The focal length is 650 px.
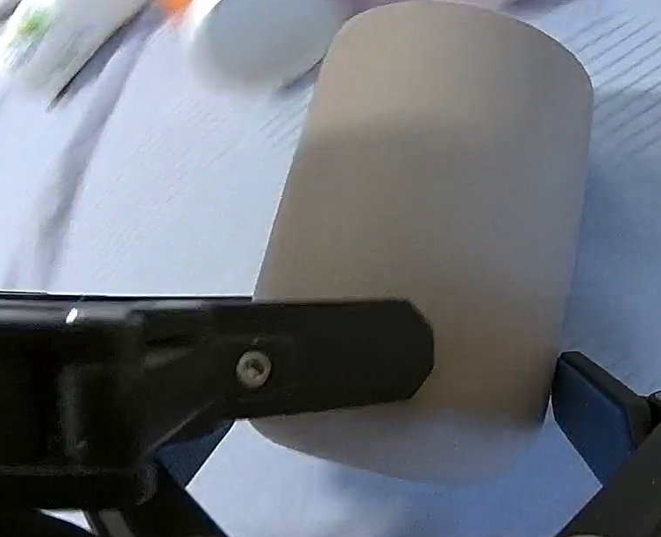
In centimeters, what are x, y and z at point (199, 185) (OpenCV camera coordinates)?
(-5.6, -3.5, 27.2)

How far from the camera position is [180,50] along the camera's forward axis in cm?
31.3

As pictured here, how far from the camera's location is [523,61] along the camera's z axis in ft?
0.406

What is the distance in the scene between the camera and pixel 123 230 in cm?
29.1

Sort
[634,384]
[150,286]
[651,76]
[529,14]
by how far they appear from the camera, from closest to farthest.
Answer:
[634,384] → [651,76] → [529,14] → [150,286]

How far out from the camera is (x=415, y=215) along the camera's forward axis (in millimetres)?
118

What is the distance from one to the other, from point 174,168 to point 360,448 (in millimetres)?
201

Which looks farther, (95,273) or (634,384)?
(95,273)

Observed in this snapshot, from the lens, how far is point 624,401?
0.097 m

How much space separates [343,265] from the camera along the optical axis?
11.9cm

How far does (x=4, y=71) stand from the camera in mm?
338

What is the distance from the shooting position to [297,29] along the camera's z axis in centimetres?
23.6

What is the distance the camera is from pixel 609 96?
0.184 meters

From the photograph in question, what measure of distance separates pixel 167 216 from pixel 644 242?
19.3cm

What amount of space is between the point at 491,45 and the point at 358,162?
36mm

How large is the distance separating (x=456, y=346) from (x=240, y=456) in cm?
12.8

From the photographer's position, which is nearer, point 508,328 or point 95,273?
point 508,328

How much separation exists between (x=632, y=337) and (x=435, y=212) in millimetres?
81

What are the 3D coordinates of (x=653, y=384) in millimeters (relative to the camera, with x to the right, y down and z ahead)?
(84, 32, 155)

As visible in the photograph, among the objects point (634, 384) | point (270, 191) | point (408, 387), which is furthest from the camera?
point (270, 191)

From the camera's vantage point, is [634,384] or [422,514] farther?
[422,514]

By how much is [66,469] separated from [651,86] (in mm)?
186

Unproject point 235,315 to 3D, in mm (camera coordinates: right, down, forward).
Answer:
(-12, 6, 84)
